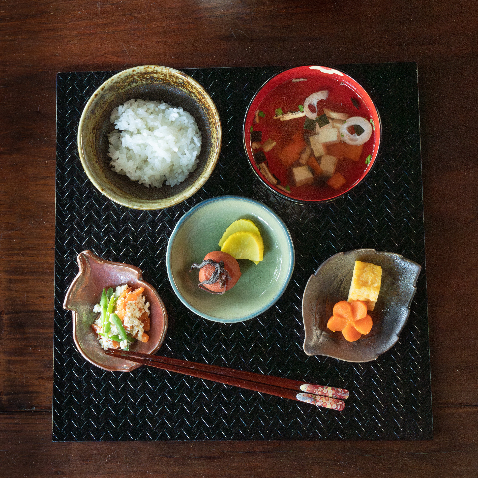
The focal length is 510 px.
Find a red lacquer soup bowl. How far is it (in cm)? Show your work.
Pixel: (311, 134)
Opposite edges: (273, 191), (350, 77)
Size in the image = sqrt((350 - 273)^2 + (191 - 77)^2) = 138 px
Real size ≈ 12.2 cm
Distance = focal length * real size / size in the image = 510 * 12.2 / 138 = 45.1 cm
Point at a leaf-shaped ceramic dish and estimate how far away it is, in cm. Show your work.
Pixel: (92, 296)
Opposite edges: (83, 251), (136, 367)
Size in the image = sqrt((136 - 83)^2 + (367 - 251)^2) = 128 px
Real size ≈ 11.7 cm
Distance = focal length * real size / size in the image = 510 * 11.7 / 128 = 46.6 cm
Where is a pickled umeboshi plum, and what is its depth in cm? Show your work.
Pixel: (218, 272)
Opposite edges: (190, 271), (239, 267)
Size in the image = sqrt((239 - 190)^2 + (271 - 267)^2) = 49 px
Real size ≈ 4.3 cm
Distance = focal length * real size / size in the image = 510 * 4.3 / 49 = 44.8 cm
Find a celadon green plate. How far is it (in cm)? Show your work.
Pixel: (253, 275)
Opposite edges: (171, 233), (286, 285)
Size in the image = sqrt((286 - 171)^2 + (285 - 233)^2) = 126 px
Real size ≈ 11.4 cm
Distance = focal length * real size / size in the image = 510 * 11.4 / 126 = 46.1 cm
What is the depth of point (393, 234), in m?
0.484
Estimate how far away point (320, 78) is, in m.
0.456
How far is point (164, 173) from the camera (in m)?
0.460
